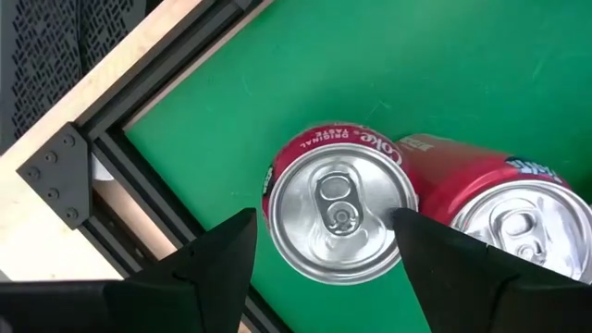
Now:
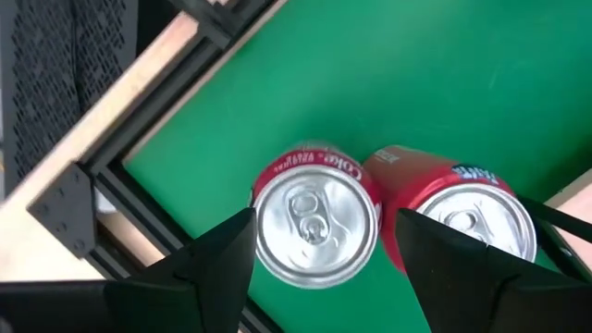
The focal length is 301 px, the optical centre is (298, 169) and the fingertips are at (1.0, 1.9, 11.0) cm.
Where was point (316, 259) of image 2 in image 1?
[342, 252]
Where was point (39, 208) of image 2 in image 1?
[30, 171]
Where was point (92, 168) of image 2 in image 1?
[89, 132]
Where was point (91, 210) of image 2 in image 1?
[86, 177]
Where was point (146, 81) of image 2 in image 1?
[155, 40]
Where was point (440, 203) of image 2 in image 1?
[492, 200]
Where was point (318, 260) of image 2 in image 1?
[344, 253]
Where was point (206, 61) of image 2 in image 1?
[222, 24]
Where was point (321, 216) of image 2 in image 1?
[353, 203]
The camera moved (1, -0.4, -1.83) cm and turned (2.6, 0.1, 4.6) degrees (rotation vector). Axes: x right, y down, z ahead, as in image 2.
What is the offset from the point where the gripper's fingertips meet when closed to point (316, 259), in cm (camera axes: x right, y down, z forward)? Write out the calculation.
Match in image 1: (342, 252)
Lens distortion: small
Without the rotation = (342, 252) rotated by (-2.6, -0.1, -4.6) degrees = (349, 263)
Parallax in x = 349 − 316 = 33 px
Pixels from centre = 349 − 298 = 51 px
Depth = (focal length × move right − pixels from centre × move ahead) ÷ parallax = (301 × 1 − 51 × (-1.83)) ÷ 33 = (301 − (-93.33)) ÷ 33 = 394.33 ÷ 33 = 11.9 cm
Right of the camera = (x − centre x) × depth ÷ focal length = (316 − 298) × 11.9 ÷ 301 = 0.7 cm
Down from the camera = (y − centre y) × depth ÷ focal length = (259 − 169) × 11.9 ÷ 301 = 3.6 cm
From the fingertips = (right, down, depth) − fingertips = (0.7, 3.6, 11.9) − (1.0, 1.9, 11.0) = (-0.3, 1.7, 0.9) cm
Between the fingers? no
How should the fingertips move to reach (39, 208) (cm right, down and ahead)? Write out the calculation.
Match in image 1: (30, 171)
Lens distortion: small
Without the rotation = (30, 171) rotated by (-2.6, -0.1, -4.6) degrees = (30, 206)
Parallax in x = 30 − 39 = -9 px, too small to triangulate
Depth ≈ 23.8 cm
Right of the camera ≈ -20.9 cm
Down from the camera ≈ 3.2 cm
From the fingertips = (right, down, depth) − fingertips = (-20.9, 3.2, 23.8) − (1.0, 1.9, 11.0) = (-21.9, 1.3, 12.8) cm
Between the fingers? no
